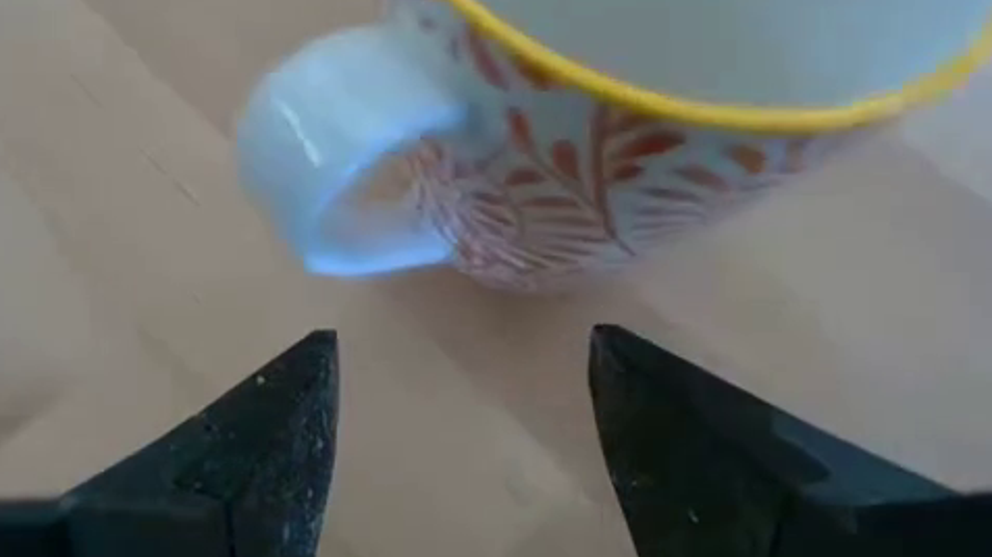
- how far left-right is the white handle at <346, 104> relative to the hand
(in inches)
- 0.7 inches to the left.
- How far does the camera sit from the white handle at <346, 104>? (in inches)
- 3.3 inches.
